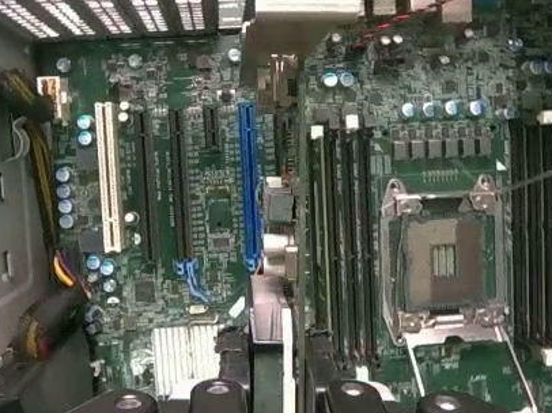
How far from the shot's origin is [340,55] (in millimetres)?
320

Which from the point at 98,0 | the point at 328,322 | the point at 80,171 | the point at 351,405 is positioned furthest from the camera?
the point at 328,322

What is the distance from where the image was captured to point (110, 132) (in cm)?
29.7

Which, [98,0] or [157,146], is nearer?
[98,0]

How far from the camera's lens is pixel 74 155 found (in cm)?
30.8

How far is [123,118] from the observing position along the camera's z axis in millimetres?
300

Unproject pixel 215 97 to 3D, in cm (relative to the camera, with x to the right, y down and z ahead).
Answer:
(-3.6, -6.5, 31.4)

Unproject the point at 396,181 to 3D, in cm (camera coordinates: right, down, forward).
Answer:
(7.2, -1.5, 32.7)

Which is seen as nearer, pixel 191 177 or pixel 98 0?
pixel 98 0

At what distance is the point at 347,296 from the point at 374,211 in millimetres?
54

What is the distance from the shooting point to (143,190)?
0.308 m

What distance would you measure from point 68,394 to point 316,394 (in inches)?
7.83

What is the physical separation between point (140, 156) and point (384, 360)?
7.61 inches

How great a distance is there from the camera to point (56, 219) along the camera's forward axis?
0.309 metres

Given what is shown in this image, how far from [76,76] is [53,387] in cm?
17.2

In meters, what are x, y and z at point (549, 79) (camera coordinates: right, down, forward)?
(0.168, -0.078, 0.334)

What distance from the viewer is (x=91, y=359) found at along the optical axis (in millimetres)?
317

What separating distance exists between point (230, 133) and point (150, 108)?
5.0 cm

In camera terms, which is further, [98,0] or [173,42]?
[173,42]

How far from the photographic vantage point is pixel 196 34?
31.1 cm

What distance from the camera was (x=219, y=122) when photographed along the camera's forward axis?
311 millimetres

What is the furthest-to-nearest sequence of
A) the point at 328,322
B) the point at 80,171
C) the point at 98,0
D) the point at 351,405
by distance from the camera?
the point at 328,322 > the point at 80,171 > the point at 98,0 > the point at 351,405

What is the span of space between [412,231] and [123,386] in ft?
0.653
